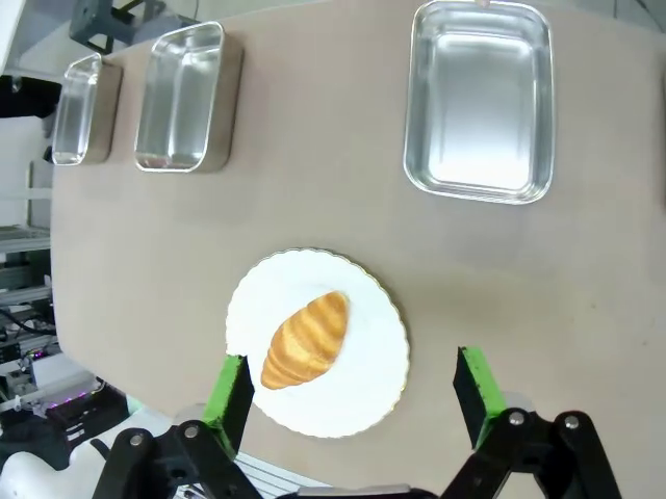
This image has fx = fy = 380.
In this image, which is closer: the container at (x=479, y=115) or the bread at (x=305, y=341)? The container
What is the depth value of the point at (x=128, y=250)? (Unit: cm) 52 centimetres
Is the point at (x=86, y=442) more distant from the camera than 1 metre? No
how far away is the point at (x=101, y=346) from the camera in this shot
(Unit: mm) 580 millimetres
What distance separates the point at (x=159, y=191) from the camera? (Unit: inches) 19 inches
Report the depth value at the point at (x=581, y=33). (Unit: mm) 273 millimetres
